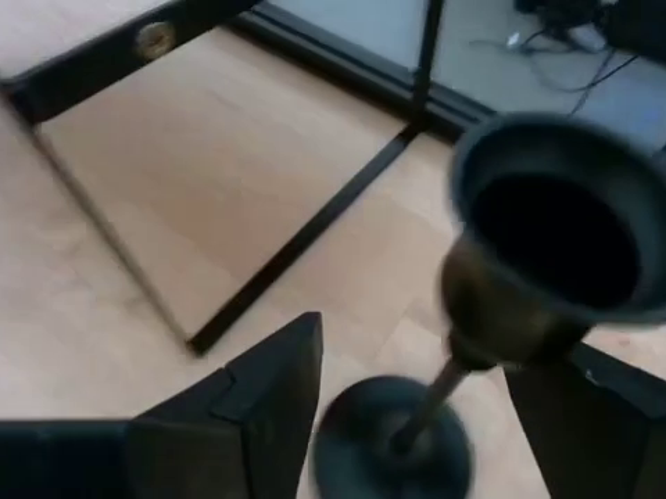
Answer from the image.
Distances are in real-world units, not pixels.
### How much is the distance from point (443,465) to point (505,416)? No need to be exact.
4 cm

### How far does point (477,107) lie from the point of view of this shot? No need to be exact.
30 cm

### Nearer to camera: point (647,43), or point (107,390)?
point (107,390)

